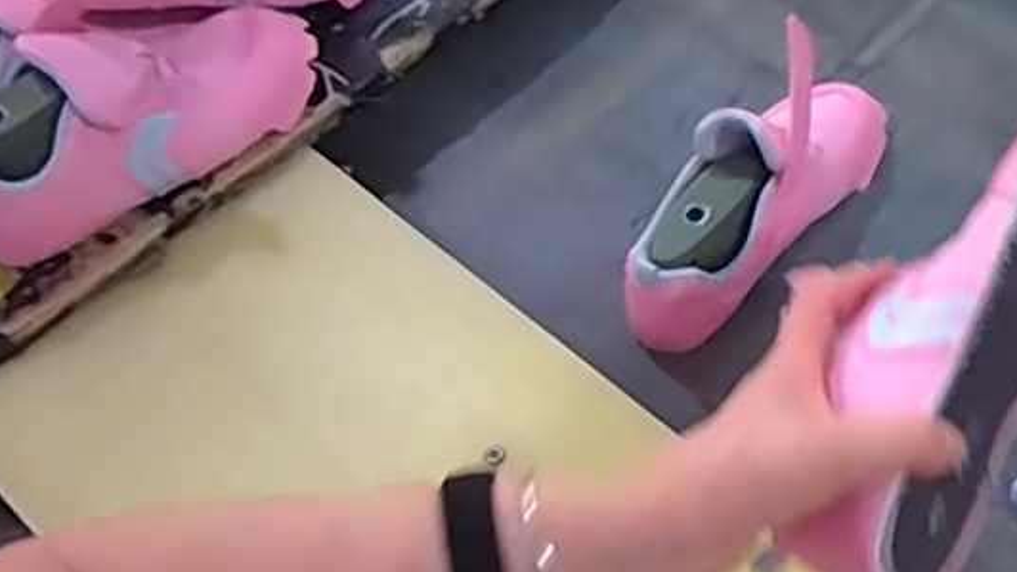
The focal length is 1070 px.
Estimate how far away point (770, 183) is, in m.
0.60
